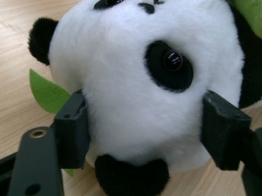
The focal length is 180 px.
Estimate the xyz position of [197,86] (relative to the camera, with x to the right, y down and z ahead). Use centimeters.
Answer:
(3.5, -0.6, 9.6)

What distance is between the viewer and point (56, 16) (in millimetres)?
238

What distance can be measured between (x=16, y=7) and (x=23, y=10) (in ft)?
0.04

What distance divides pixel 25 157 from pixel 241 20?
0.12 m

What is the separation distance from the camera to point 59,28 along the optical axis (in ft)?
0.37

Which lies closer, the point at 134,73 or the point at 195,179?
the point at 134,73

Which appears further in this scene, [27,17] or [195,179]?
[27,17]

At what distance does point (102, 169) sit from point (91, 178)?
0.161ft

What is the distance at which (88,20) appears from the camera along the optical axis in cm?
10.0

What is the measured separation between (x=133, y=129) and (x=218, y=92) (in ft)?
0.18

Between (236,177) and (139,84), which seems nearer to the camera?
(139,84)

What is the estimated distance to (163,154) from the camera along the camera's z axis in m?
0.10

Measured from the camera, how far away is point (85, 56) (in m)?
0.10

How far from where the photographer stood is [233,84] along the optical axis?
0.11 meters

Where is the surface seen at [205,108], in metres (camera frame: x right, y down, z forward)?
(0.035, 0.005, 0.084)

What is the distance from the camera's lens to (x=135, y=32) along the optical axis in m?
0.09

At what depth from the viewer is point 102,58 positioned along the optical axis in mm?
91
